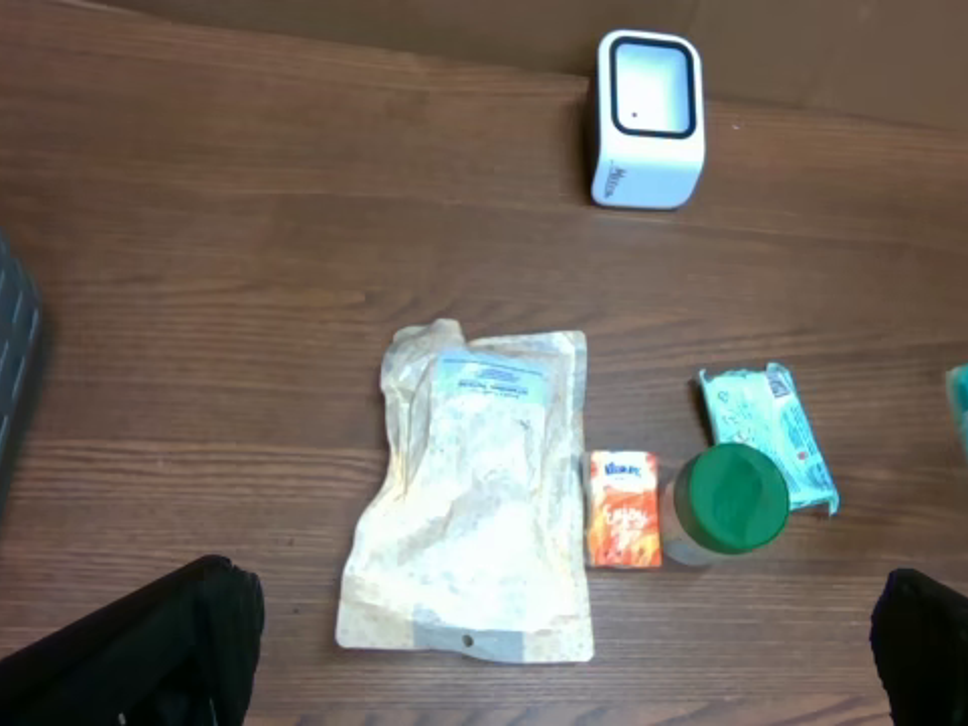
Input: Which way, leftward or rightward in the camera's view, must the pale pouch located at (462, 571) be slid to knock into the packet located at (753, 402)?
Output: rightward
Input: In image coordinates where x increases rightward, what sign, negative or positive, does the horizontal displacement from the packet located at (753, 402) to the pale pouch located at (462, 571) have?
Output: negative
